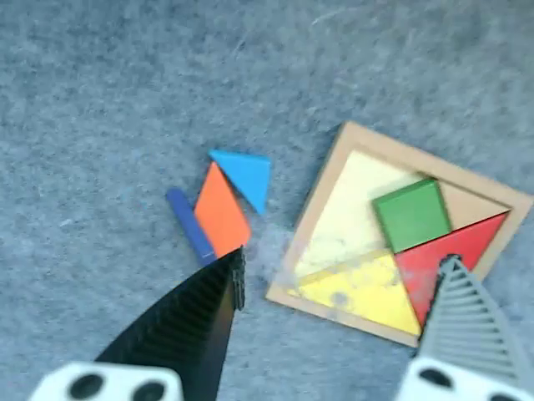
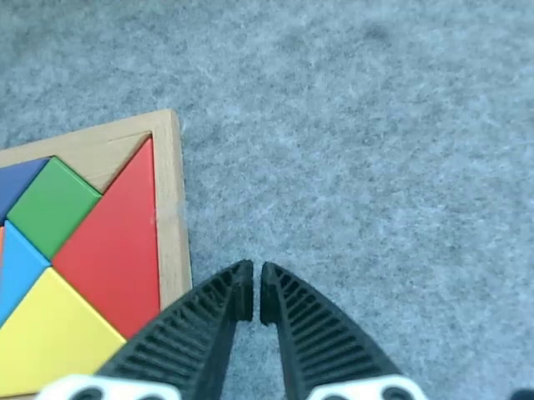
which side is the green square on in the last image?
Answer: Left.
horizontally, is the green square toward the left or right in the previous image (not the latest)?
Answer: Right.
